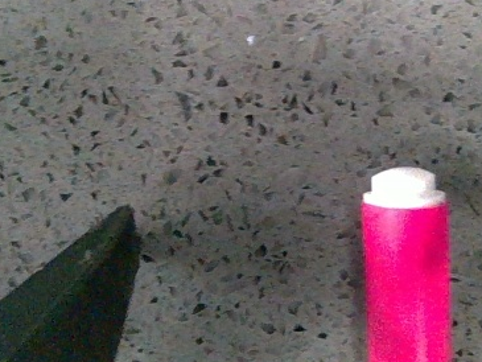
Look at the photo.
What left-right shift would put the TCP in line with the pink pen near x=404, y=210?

1.3cm right

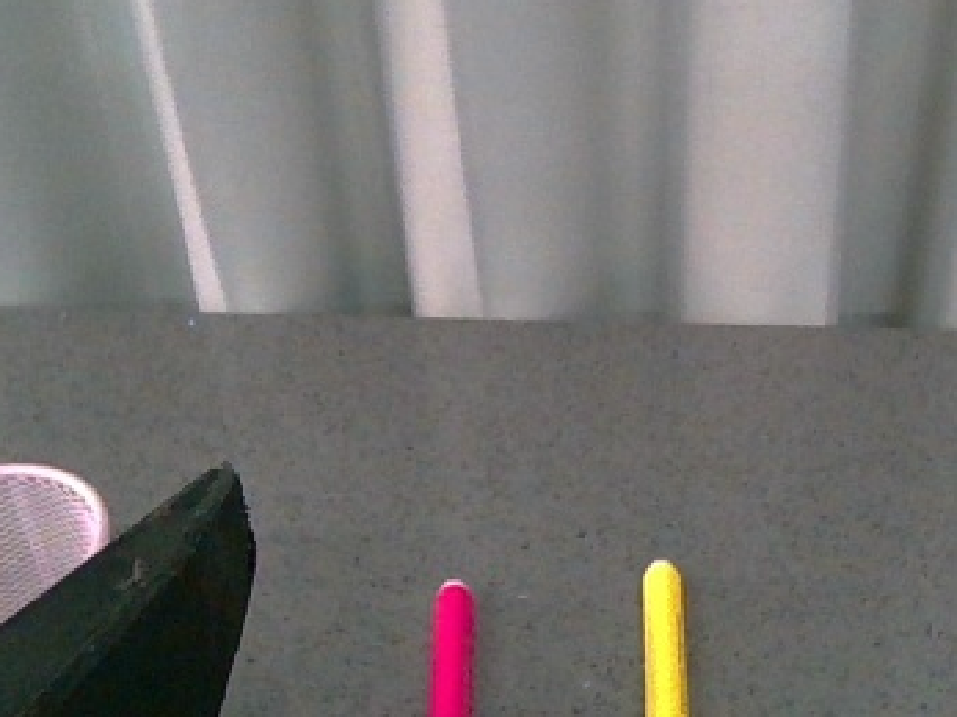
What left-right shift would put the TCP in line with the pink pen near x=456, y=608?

6.5cm left

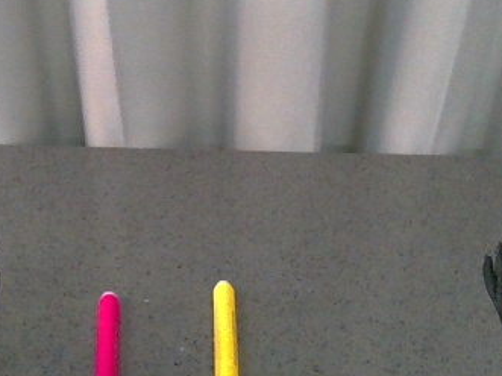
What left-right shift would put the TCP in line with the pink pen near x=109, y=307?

6.5cm left

